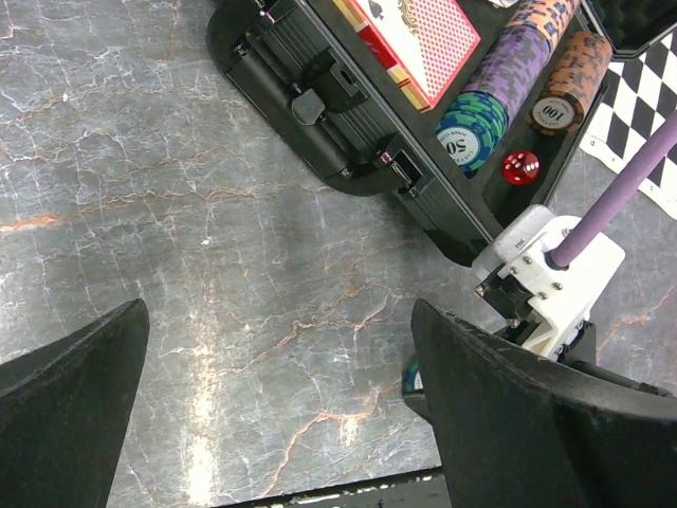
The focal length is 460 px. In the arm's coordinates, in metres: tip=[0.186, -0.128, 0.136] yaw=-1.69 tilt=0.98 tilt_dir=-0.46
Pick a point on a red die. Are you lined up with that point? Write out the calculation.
Red die: at (523, 163)
Spot straight below the gripper: (184, 292)
Error right in the image ≈ 0.222 m
Error up in the image ≈ 0.083 m
Image right, in the arm's axes = (cos(yaw), sin(yaw)) = (cos(-1.69), sin(-1.69)) = (-0.119, -0.993)
Image up, in the arm's axes = (-sin(yaw), cos(yaw)) = (0.993, -0.119)
Move = error right · image right + error up · image up = 0.222 · (-0.119, -0.993) + 0.083 · (0.993, -0.119) = (0.056, -0.230) m
New position = tip + move = (0.186, -0.128) + (0.056, -0.230) = (0.242, -0.358) m
Length of the move = √(0.056² + (-0.230)²) = 0.237 m
Lined up (within 0.02 m)? 0.237 ≥ 0.02, so no
